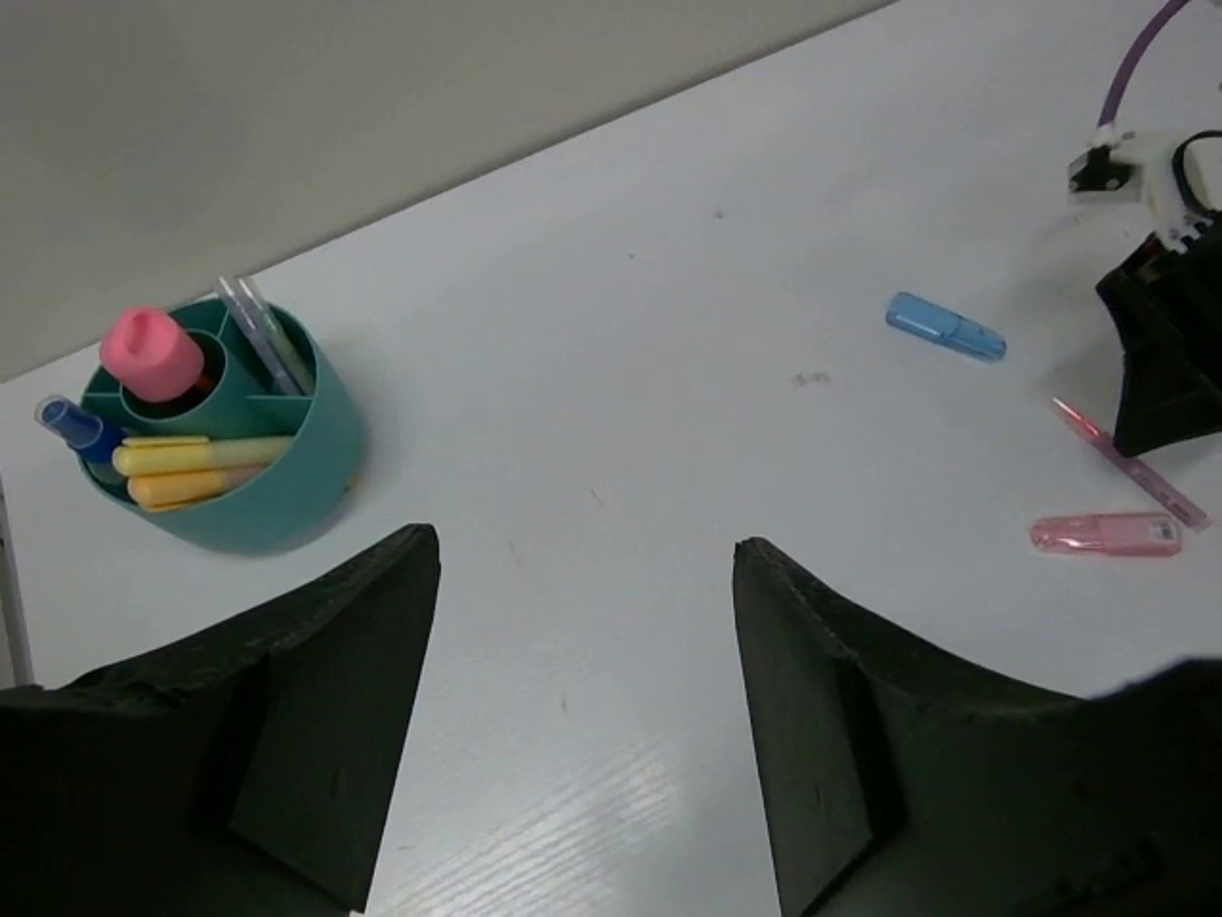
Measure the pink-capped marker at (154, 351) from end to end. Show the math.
Physical size ≈ 4.3 cm
Endpoints: (123, 384), (181, 325)
Apparent size = √((181 - 123)² + (384 - 325)²) = 83 px
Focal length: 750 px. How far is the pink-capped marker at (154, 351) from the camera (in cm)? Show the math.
Distance = focal length × physical size / apparent size = 750 × 4.3 / 83 = 38.9 cm
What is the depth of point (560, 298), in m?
0.579
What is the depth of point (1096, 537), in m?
0.459
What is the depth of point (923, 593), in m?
0.460
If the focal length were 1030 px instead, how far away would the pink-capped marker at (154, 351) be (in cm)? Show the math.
Distance = focal length × physical size / apparent size = 1030 × 4.3 / 83 = 53.4 cm
